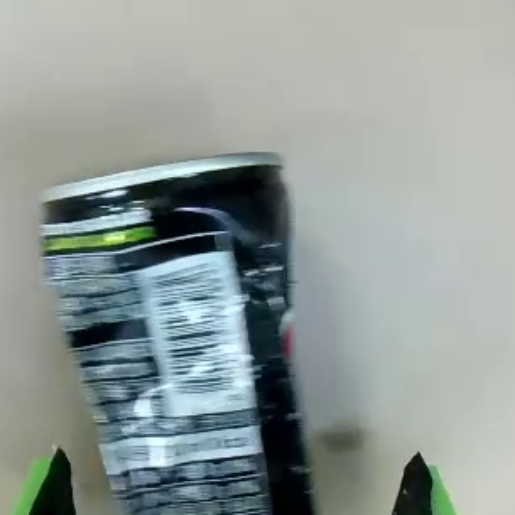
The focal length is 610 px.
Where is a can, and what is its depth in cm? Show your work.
Position in the image: (166, 257)
Opposite edges: (100, 431), (297, 410)
Apparent span = √((297 - 100)² + (431 - 410)²) = 198 px
Physical span ≈ 3.9 cm
Distance = focal length · physical span / apparent span = 610 · 3.9 / 198 = 12.0 cm
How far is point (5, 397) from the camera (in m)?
0.157
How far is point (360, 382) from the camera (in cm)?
16.3
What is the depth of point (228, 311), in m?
0.112
